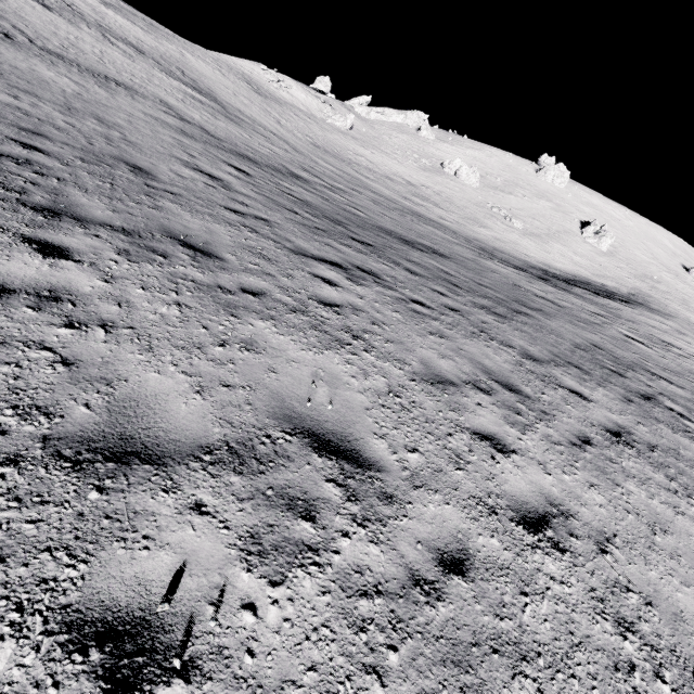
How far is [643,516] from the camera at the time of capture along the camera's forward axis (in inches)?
181

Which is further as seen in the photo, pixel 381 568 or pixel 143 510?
pixel 381 568

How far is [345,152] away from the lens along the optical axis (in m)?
44.3

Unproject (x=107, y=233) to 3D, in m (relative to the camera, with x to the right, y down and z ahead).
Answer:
(-3.30, -1.56, 4.79)

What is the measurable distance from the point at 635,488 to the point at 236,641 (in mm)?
5844

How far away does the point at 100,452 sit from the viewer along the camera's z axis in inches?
93.7

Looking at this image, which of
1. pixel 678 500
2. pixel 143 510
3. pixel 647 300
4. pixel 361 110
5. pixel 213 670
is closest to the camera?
pixel 213 670

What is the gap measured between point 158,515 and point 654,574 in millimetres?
5041

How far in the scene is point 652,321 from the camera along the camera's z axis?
2648 centimetres

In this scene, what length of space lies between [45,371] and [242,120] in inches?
1153

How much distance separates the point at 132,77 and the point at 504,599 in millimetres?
26099

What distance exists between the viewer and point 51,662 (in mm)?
1579

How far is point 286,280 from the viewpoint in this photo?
6027mm

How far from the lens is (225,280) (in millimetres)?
5082

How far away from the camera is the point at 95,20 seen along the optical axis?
25594mm

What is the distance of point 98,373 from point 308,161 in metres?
27.4

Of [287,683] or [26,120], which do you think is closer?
[287,683]

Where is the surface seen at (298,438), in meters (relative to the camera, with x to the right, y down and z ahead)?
(-0.45, 0.85, 3.22)

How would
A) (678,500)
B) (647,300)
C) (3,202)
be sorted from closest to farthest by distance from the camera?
(3,202) < (678,500) < (647,300)

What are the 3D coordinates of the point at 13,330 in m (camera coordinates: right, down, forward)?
(-2.76, -0.14, 2.88)

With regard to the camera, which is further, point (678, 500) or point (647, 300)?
point (647, 300)

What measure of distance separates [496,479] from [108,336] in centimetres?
430

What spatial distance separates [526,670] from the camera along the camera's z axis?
2.44m
